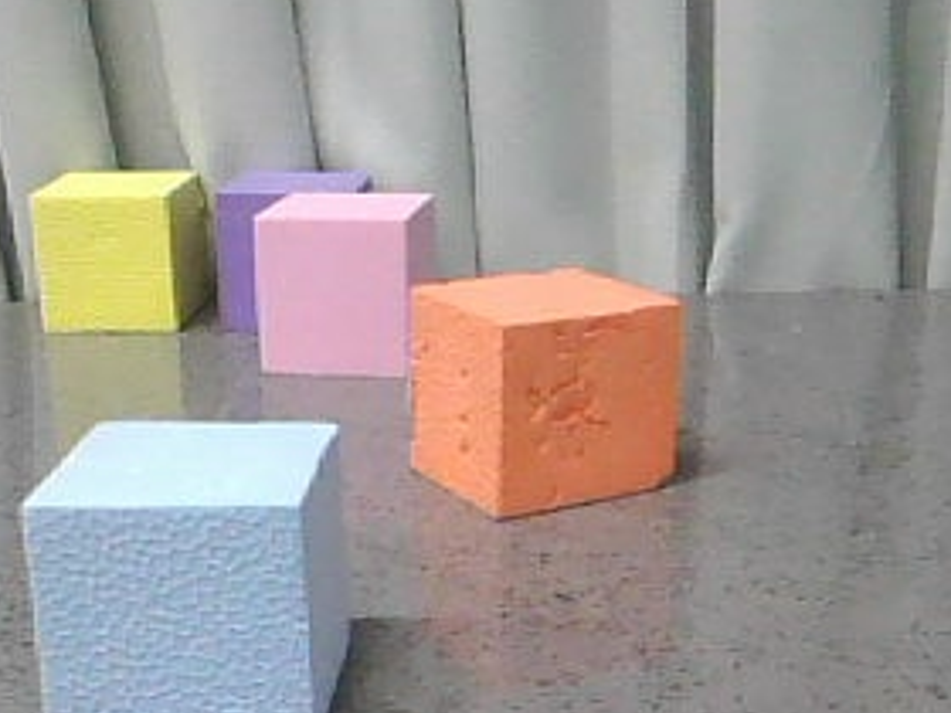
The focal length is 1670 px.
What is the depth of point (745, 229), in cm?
75.3
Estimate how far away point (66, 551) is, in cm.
35.2
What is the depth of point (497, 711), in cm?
38.3
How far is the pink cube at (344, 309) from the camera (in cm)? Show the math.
True size ≈ 6.8 cm
Opposite edges: (344, 195), (344, 371)
Size in pixels = 371 - 195 = 176 px
Distance = focal length × true size / size in pixels = 1670 × 6.8 / 176 = 64.5 cm
